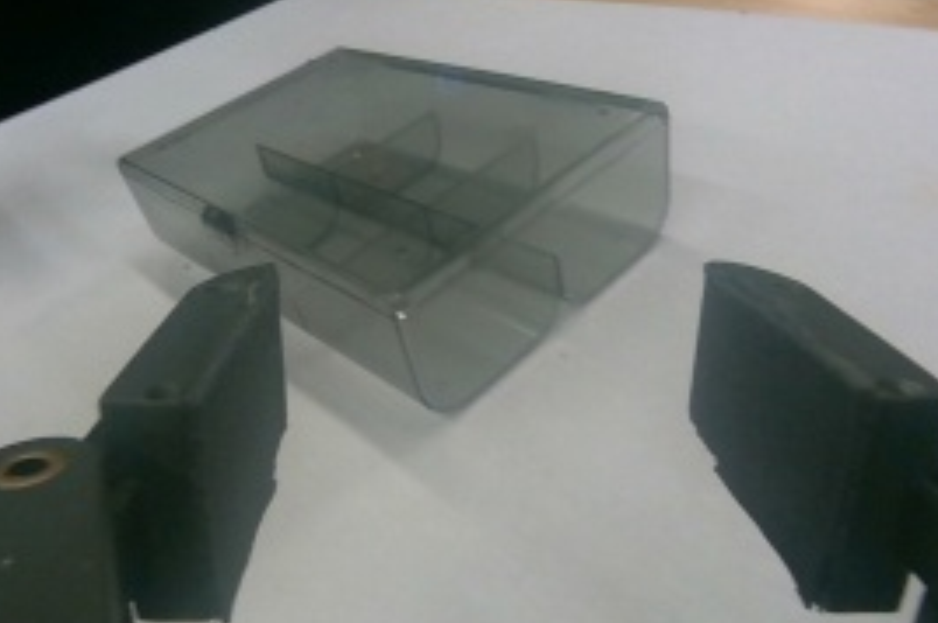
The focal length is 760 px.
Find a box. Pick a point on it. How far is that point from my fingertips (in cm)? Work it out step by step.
Where the fingertips would meet: pixel (496, 369), depth ≈ 11.2 cm
Box: pixel (470, 145), depth ≈ 32.9 cm
Ahead = object depth − fingertip depth = 32.9 − 11.2 = 21.7 cm
Right of the fingertips ≈ 0.6 cm
Down from the fingertips ≈ -8.4 cm
Straight-line distance = √(ahead² + right² + down²) = √(21.7² + 0.6² + (-8.4)²) = 23.3 cm
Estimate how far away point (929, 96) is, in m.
0.311
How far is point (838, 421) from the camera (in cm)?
7.3
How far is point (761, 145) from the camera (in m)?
0.309
